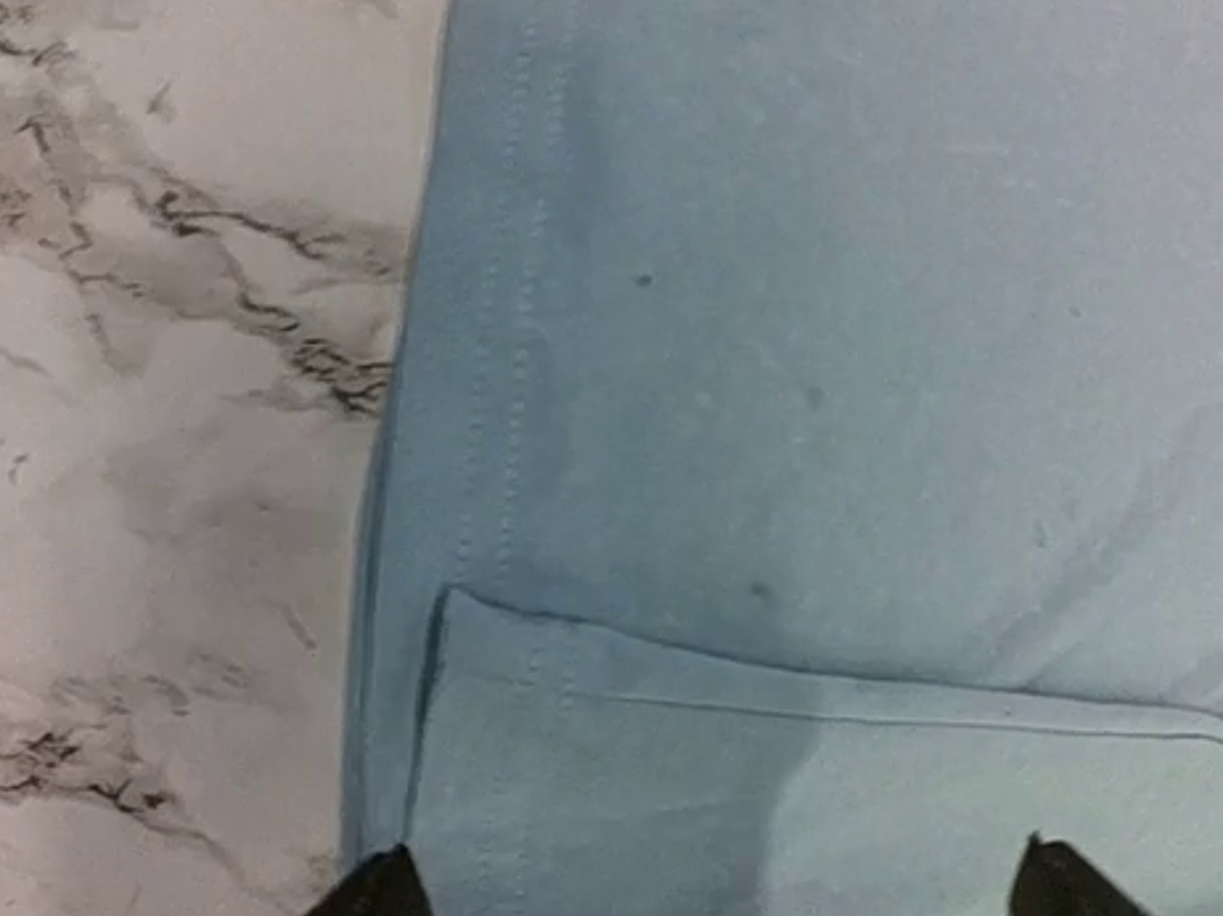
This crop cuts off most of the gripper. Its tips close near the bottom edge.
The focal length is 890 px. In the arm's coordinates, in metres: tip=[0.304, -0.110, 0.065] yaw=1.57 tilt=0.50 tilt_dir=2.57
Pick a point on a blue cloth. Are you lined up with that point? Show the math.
Blue cloth: pixel (962, 422)
Going straight down, the gripper lands at: (625, 740)
Offset right in the image ≈ 0.067 m
Offset up in the image ≈ 0.054 m
Image right, in the arm's axes = (cos(yaw), sin(yaw)) = (cos(1.57), sin(1.57)) = (0.001, 1.000)
Image up, in the arm's axes = (-sin(yaw), cos(yaw)) = (-1.000, 0.001)
Move = offset right × image right + offset up × image up = 0.067 × (0.001, 1.000) + 0.054 × (-1.000, 0.001) = (-0.054, 0.067) m
Target = tip + move = (0.304, -0.110) + (-0.054, 0.067) = (0.250, -0.043) m
Length of the move = √((-0.054)² + 0.067²) = 0.086 m
Lined up (within 0.02 m)? 0.086 ≥ 0.02, so no
